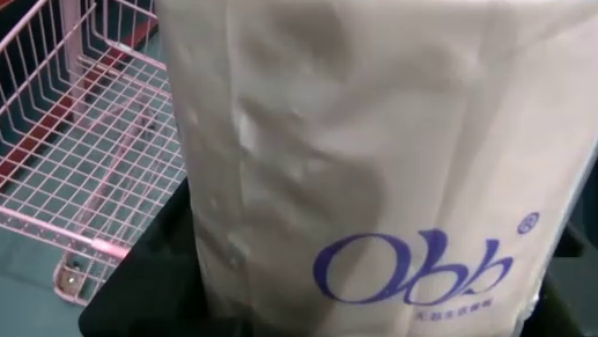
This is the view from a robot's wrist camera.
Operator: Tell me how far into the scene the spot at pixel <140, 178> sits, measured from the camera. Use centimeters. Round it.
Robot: Roughly 119 cm.
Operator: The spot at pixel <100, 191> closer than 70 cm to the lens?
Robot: No.
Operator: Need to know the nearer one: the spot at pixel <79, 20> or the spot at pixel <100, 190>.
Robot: The spot at pixel <79, 20>.
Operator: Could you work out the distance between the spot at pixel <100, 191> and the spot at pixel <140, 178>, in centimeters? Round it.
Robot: Roughly 12 cm.
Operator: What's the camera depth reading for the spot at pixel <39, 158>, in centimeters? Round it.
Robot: Roughly 117 cm.
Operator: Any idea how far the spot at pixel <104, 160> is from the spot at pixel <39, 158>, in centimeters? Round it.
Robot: Roughly 17 cm.
